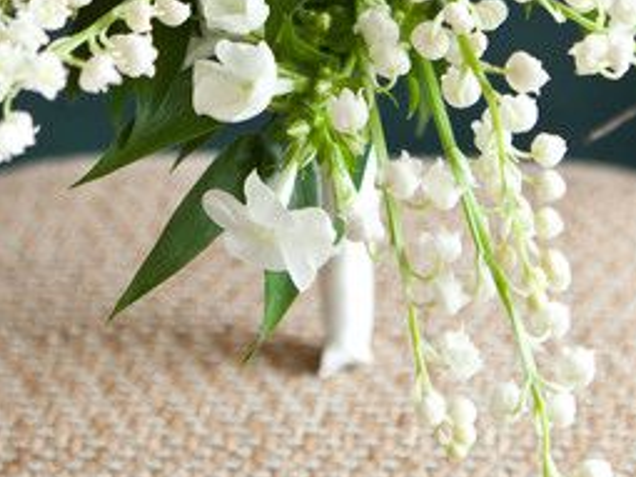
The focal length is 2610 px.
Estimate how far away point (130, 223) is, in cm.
89.2
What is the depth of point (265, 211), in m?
0.655
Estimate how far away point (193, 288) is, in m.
0.846
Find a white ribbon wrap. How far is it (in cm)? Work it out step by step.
Pixel: (347, 300)
Opposite edges: (342, 370), (372, 158)
Apparent span = √((372 - 342)² + (370 - 158)²) = 214 px
Physical span ≈ 6.5 cm
Distance = focal length × physical span / apparent span = 2610 × 6.5 / 214 = 79.3 cm
